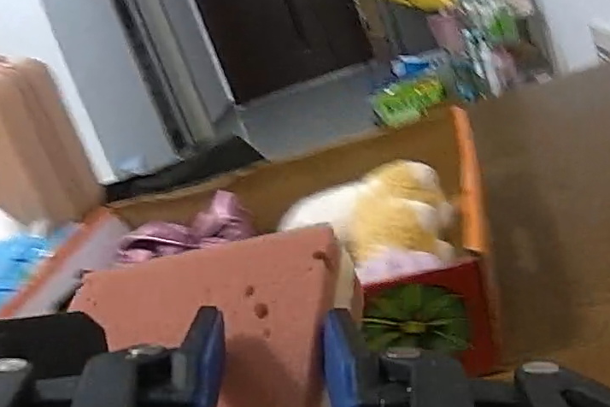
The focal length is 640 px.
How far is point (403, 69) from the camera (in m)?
3.009
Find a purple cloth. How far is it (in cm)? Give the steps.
Pixel: (221, 222)
Opposite edges: (122, 239), (247, 211)
Span in the image = sqrt((247 - 122)^2 + (239 - 211)^2) = 128 px
True span ≈ 10.7 cm
Distance = focal length * true span / span in the image = 640 * 10.7 / 128 = 53.5 cm
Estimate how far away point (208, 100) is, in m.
4.757
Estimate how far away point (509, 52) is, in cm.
202.0
